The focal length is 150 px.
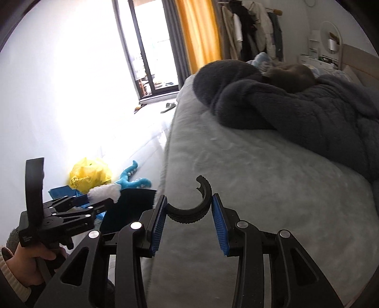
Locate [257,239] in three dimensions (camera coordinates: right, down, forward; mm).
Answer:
(35, 41, 61)

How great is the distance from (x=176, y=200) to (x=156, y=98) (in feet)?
7.070

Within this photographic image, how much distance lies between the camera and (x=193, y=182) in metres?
0.242

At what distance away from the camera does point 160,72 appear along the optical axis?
6.577ft

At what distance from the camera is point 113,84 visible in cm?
142.9

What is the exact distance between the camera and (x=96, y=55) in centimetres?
102.6

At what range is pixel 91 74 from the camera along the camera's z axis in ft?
3.359

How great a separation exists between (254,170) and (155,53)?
2.338m

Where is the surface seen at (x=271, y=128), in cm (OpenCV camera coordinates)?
(22.3, -8.4, 34.3)

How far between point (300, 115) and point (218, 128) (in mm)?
212

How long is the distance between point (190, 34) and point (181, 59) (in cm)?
37.5

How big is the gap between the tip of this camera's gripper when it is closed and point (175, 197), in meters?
0.103

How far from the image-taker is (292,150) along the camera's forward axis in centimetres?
27.0

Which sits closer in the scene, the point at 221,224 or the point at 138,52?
the point at 221,224

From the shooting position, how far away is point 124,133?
1491mm

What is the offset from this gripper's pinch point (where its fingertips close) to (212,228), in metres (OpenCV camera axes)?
(0.029, 0.052, 0.044)

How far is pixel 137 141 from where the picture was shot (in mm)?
1290

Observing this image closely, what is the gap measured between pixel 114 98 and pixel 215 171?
1702mm

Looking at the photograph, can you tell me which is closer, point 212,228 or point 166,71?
point 212,228

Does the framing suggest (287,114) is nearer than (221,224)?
No

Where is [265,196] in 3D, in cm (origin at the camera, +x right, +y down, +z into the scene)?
(11.5, 5.5, 19.4)

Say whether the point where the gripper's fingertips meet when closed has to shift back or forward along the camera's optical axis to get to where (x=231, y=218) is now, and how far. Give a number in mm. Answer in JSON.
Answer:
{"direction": "back", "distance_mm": 45}

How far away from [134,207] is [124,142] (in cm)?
99.5

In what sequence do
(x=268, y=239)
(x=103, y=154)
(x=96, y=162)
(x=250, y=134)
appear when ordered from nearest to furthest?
1. (x=268, y=239)
2. (x=250, y=134)
3. (x=96, y=162)
4. (x=103, y=154)

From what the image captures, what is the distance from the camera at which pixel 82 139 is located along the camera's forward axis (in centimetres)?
96.0

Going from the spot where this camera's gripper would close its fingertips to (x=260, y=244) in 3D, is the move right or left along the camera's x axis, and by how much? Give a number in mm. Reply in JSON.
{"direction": "right", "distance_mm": 34}

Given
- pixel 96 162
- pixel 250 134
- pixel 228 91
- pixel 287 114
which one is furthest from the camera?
pixel 96 162
